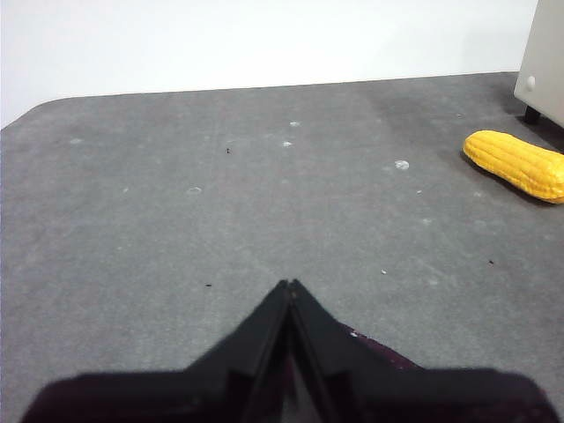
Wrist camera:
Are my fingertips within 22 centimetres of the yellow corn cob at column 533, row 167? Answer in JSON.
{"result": false}
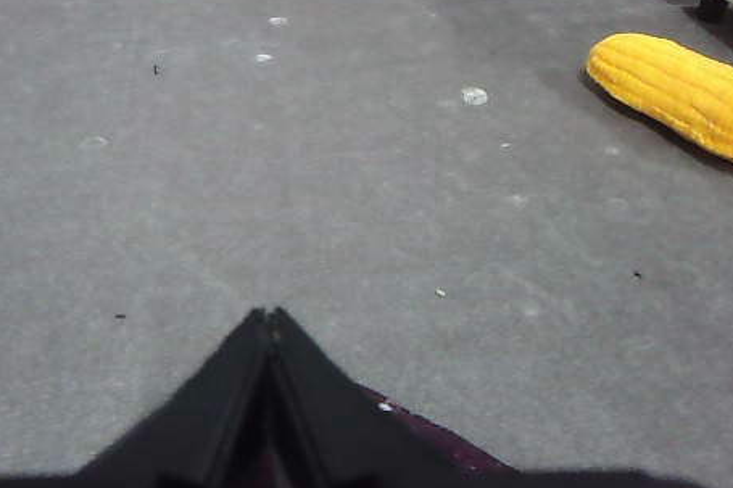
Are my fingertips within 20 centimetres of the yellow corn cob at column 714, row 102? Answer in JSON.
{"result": false}
